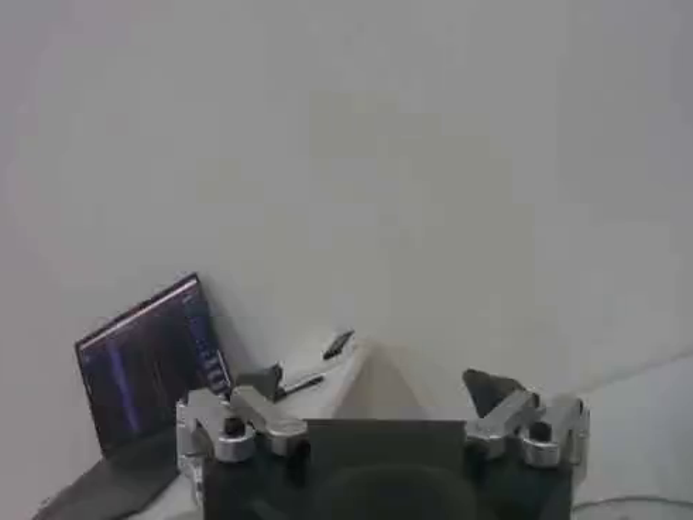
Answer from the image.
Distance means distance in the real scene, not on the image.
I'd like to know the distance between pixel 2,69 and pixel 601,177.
1.069 metres
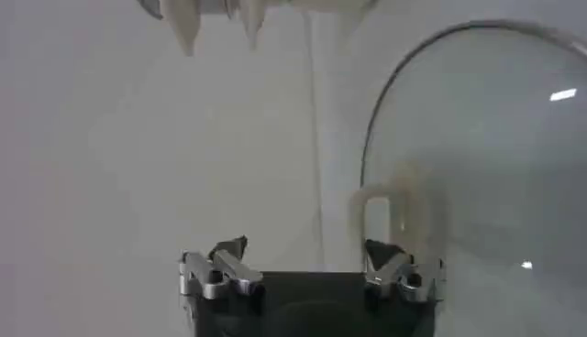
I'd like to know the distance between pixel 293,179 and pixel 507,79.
0.456 metres
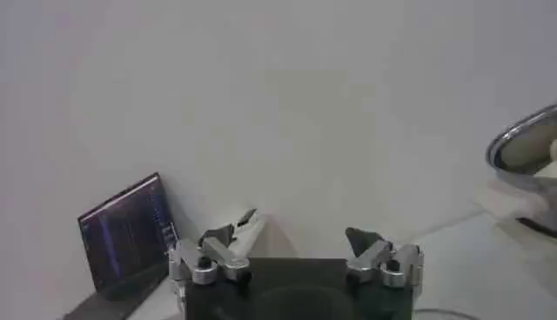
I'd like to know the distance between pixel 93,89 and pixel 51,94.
0.154 metres
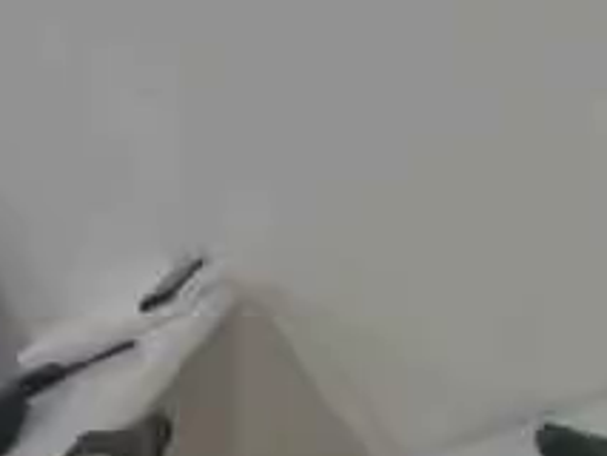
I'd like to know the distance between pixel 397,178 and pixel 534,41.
0.152 metres
